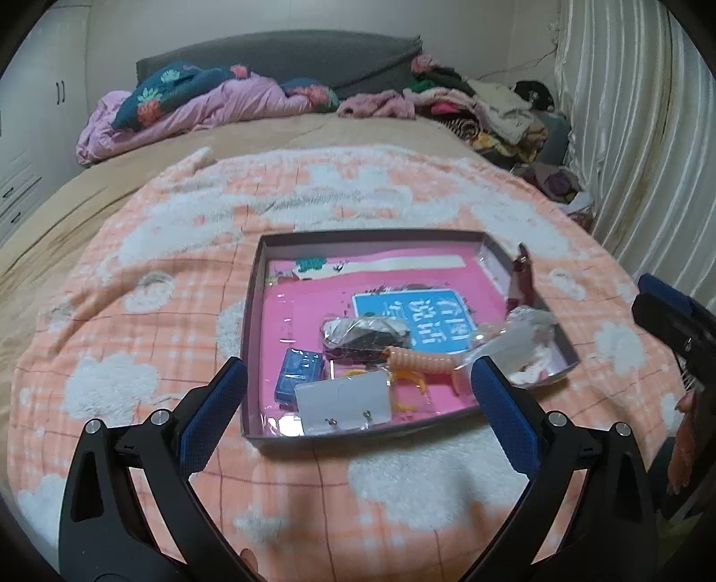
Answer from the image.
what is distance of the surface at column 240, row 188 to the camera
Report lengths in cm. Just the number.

47.5

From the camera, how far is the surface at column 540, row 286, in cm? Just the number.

32.8

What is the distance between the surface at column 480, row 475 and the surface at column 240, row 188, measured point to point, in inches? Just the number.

22.1

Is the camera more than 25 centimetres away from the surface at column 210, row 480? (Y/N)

N

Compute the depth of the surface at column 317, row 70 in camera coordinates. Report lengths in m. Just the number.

1.465

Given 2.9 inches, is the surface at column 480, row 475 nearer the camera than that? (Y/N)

N

